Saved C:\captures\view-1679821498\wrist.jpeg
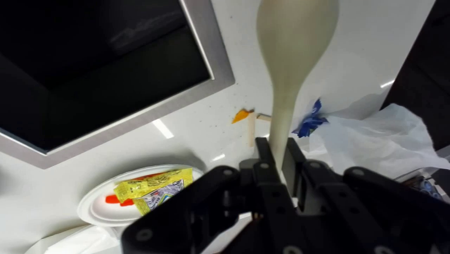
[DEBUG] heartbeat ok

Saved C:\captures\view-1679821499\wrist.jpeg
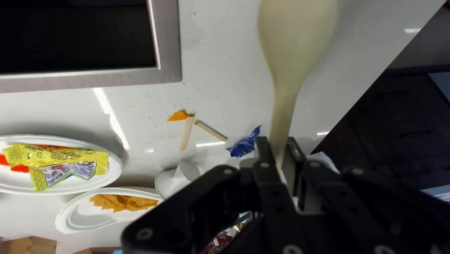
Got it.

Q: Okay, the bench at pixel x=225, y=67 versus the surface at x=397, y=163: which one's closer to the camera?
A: the bench at pixel x=225, y=67
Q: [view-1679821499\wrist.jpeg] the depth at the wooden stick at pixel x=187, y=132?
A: 29.1 cm
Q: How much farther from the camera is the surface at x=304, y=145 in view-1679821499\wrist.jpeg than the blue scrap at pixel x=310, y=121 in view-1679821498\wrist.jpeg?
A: 5.5 cm
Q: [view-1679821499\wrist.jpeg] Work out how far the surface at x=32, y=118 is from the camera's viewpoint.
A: 22.5 cm
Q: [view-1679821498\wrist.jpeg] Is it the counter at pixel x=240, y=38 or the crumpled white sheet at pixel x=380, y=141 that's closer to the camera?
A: the counter
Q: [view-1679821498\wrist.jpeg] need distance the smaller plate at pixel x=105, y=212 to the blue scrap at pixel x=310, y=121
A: 28.1 cm
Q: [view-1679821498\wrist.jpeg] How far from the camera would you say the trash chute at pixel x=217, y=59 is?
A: 20.1 cm
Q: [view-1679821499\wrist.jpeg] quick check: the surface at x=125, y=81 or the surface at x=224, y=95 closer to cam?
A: the surface at x=125, y=81
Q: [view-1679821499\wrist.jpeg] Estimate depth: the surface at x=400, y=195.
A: 10.3 cm
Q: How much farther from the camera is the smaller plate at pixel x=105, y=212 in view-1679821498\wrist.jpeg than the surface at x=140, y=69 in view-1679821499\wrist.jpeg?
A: 12.2 cm
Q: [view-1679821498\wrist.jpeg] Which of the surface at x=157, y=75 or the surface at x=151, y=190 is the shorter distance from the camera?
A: the surface at x=157, y=75
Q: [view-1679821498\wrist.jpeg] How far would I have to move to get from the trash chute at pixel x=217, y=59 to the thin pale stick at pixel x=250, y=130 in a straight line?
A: 12.5 cm
